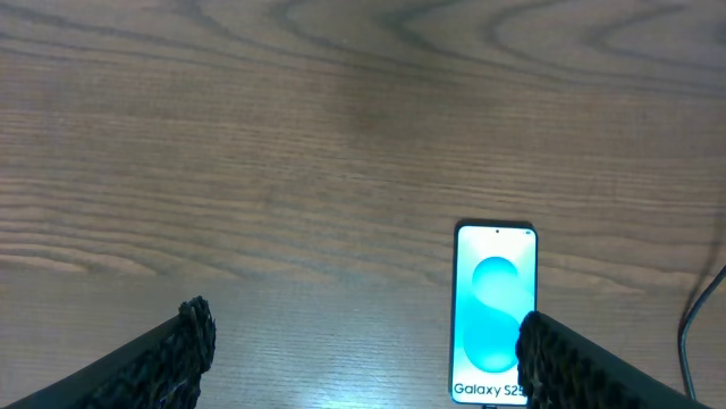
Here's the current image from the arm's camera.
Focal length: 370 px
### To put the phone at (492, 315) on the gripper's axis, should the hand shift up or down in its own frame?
down

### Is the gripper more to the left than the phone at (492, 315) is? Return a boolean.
true

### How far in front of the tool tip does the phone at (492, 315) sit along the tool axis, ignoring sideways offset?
0.180 metres

